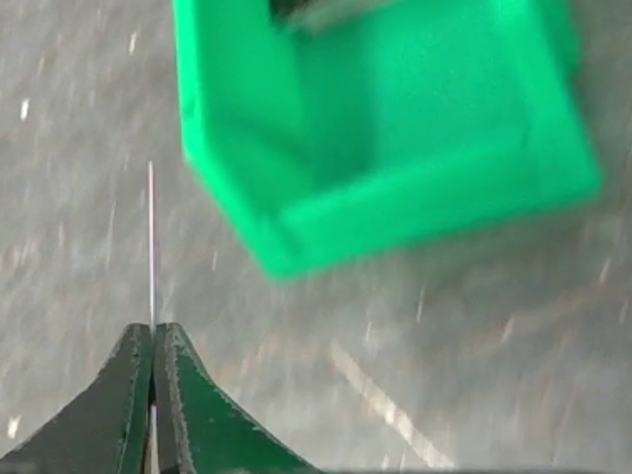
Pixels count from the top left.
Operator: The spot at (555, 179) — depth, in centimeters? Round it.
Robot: 24
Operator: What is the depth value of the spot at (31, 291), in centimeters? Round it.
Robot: 41
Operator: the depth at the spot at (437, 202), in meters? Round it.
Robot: 0.25
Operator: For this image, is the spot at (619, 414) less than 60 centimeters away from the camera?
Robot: Yes
